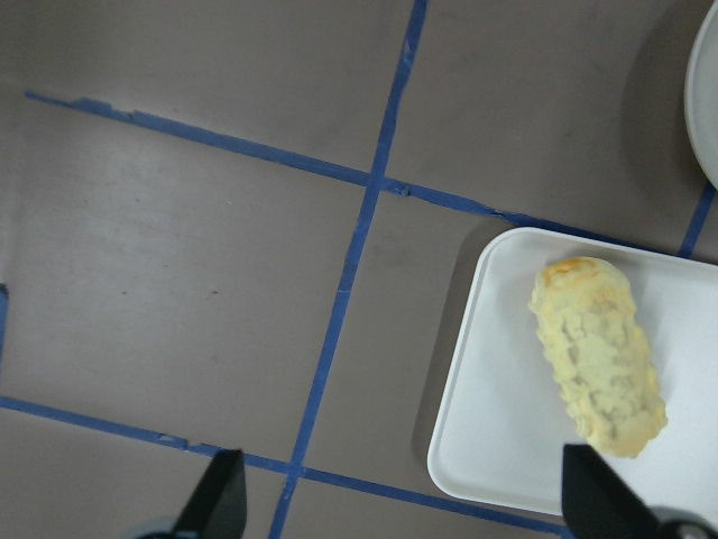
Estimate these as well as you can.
[request] What distance is the spot at pixel (x=64, y=310) from the camera at?
[reply] 38.9cm
[request] Compute the norm of the vector from the spot at pixel (x=64, y=310) to the spot at pixel (x=11, y=309).
[reply] 4.0cm
[request] What's the z-distance of the spot at pixel (x=384, y=466) from the camera?
[reply] 42.0cm
[request] What's nearer the camera in this picture, the spot at pixel (x=255, y=523) or the spot at pixel (x=545, y=297)?
[reply] the spot at pixel (x=545, y=297)
[request] How far does the spot at pixel (x=11, y=309) lie from the point of view of this shot?
[reply] 38.9cm
[request] From the camera, how far is the spot at pixel (x=627, y=47)?
[reply] 35.6cm
[request] Camera-to-spot at pixel (x=373, y=193) range?
[reply] 37.4cm
[request] how far apart the spot at pixel (x=373, y=193) and the spot at pixel (x=384, y=466)
[reply] 21.8cm
